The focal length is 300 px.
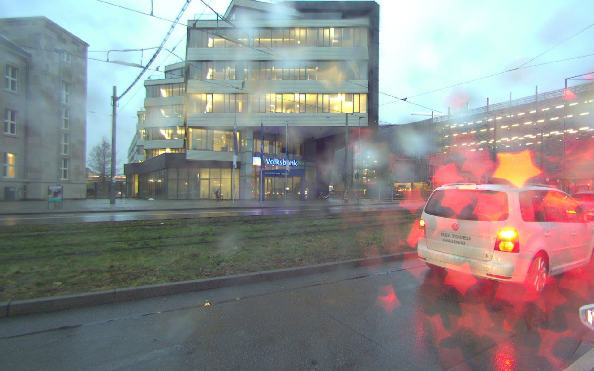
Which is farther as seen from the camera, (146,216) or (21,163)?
(21,163)

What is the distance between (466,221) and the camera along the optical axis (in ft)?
15.3

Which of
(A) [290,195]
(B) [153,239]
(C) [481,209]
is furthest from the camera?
(A) [290,195]

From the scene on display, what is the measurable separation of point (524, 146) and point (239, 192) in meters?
70.8

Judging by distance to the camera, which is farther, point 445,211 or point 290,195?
point 290,195

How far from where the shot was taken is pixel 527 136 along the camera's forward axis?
234 feet

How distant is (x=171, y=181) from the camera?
126 ft

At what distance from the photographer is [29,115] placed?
26.7 meters

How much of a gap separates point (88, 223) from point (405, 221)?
12226 mm

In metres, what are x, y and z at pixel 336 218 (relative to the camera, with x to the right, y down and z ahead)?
(1.68, 1.34, 13.83)

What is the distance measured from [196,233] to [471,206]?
7292 millimetres

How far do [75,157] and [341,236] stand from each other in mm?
32157

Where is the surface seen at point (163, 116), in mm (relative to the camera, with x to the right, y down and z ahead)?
(-23828, -12108, 53523)

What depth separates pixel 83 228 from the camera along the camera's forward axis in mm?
9868

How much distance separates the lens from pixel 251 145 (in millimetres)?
41997

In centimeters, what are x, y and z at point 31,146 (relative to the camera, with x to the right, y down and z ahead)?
(-2338, -350, 2660)

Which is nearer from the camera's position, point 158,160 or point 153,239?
point 153,239

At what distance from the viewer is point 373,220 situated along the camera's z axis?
12894 millimetres

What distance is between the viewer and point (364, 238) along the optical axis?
26.4ft

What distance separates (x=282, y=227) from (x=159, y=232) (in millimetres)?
3870

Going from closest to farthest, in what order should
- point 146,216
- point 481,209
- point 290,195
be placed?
point 481,209, point 146,216, point 290,195

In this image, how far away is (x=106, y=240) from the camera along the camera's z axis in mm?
7660

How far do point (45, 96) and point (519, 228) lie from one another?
35.3m
